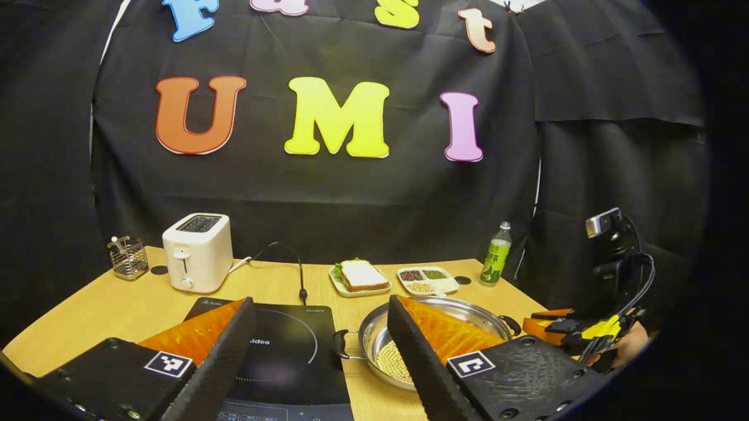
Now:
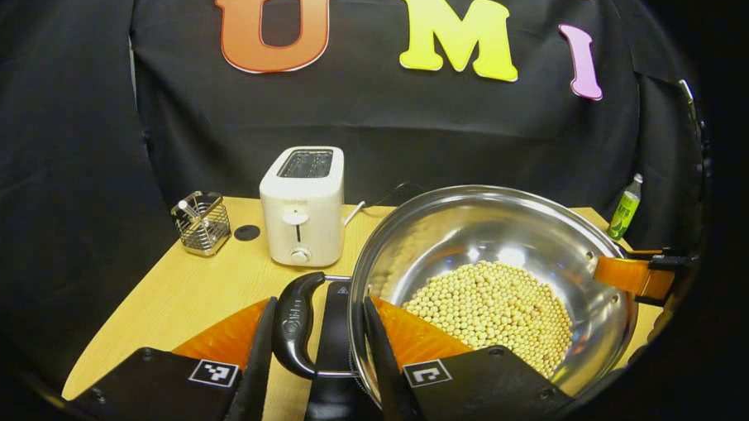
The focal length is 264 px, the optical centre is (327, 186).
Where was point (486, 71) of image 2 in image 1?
[358, 151]
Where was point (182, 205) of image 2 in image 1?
[114, 240]
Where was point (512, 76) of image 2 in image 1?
[383, 153]
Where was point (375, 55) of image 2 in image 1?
[267, 141]
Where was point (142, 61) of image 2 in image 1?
[98, 127]
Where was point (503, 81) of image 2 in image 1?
[375, 158]
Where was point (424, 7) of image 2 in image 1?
[310, 98]
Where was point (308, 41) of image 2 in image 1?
[217, 130]
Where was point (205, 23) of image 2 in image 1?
[147, 104]
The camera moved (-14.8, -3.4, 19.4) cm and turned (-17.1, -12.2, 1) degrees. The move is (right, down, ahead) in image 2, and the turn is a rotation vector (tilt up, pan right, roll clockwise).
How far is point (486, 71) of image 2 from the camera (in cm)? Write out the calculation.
Match in image 1: (358, 151)
Lens distortion: too large to triangulate
Estimated depth ≈ 54.2 cm
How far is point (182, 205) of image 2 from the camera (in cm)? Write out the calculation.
Match in image 1: (114, 240)
Lens distortion: too large to triangulate
Estimated depth ≈ 36.1 cm
